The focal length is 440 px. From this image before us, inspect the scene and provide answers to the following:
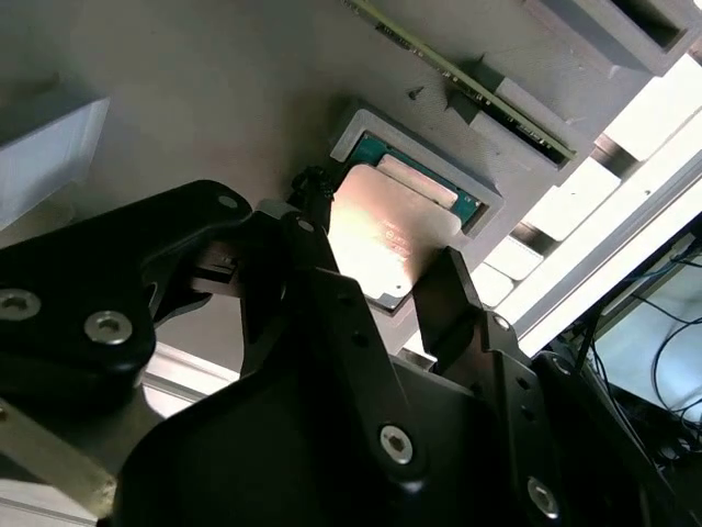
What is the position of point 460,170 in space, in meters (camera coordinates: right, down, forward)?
(0.035, -0.028, 0.138)

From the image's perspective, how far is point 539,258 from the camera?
17.9cm

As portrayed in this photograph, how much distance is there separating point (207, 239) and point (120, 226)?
0.019 m

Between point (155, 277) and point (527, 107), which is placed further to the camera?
point (527, 107)

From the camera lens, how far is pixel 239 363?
0.662ft

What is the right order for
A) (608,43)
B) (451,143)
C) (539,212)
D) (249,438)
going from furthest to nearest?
(539,212)
(451,143)
(608,43)
(249,438)

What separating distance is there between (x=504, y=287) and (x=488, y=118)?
92 mm

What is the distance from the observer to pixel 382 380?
75mm

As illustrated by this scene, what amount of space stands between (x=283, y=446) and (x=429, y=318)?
0.287 feet

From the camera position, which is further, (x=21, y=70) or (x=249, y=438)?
(x=21, y=70)

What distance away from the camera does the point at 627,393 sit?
1.374m

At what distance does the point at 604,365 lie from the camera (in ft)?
4.000

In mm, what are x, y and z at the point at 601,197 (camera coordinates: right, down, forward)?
(96, -24, 164)

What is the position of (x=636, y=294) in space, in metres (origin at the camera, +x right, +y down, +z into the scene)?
(0.718, 0.087, 1.076)

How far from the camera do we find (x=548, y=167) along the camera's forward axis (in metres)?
0.123

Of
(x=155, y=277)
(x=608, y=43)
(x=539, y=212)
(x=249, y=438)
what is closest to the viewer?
(x=249, y=438)

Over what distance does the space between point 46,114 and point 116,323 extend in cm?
8.3

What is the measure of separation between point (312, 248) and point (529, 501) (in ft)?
0.227

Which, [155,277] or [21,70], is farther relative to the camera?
[21,70]

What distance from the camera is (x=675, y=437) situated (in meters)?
1.556

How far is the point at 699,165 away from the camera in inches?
6.18

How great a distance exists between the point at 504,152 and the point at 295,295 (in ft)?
0.302

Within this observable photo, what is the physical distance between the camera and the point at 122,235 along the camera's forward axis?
8.7 centimetres
